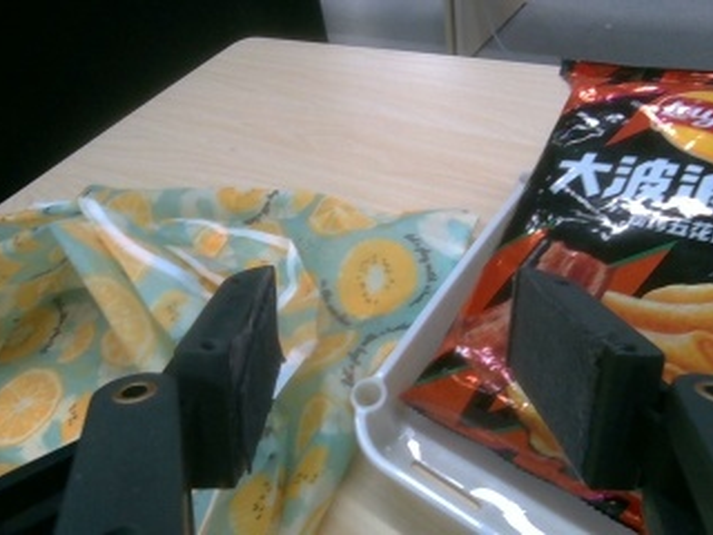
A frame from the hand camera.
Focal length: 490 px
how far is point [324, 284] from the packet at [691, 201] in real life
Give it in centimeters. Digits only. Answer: 18.3
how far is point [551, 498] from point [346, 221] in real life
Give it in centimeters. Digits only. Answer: 18.3
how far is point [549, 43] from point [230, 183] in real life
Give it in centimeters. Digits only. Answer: 167.0
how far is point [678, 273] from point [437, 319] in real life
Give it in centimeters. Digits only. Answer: 10.2
